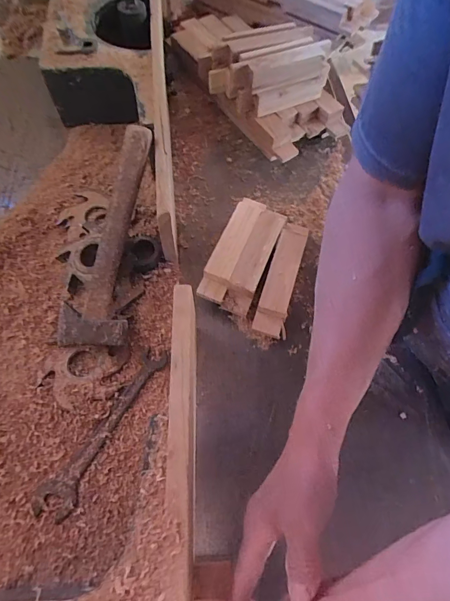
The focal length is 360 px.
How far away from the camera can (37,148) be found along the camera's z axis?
0.637 metres

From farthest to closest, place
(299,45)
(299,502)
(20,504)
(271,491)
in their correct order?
(299,45) > (20,504) > (271,491) > (299,502)

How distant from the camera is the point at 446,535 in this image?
24.2 cm

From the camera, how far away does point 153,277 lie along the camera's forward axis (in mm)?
523

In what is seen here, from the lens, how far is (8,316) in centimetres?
49.8

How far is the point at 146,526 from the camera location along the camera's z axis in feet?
0.982

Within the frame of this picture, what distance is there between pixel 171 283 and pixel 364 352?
1.009 ft

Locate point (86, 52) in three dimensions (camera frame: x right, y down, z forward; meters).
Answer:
(-0.214, -0.384, 0.563)

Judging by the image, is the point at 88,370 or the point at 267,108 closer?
the point at 88,370

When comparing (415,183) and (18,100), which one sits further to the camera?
(18,100)

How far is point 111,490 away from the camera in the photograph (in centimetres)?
41.3

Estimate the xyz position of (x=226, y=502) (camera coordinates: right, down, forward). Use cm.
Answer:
(0.1, 23.2, 41.8)

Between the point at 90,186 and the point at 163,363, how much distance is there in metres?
0.332

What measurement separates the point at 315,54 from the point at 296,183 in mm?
198

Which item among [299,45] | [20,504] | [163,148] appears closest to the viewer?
[20,504]

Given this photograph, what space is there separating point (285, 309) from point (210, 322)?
109mm

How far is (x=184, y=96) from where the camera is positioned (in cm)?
70.3

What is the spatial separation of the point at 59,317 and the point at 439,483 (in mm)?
506

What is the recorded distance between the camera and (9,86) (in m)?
0.694

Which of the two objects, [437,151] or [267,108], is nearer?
[437,151]

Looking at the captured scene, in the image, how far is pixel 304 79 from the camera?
60.1 cm

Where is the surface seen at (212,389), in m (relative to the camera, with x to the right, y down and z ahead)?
(-0.017, 0.115, 0.474)

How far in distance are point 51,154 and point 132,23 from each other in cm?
25.3
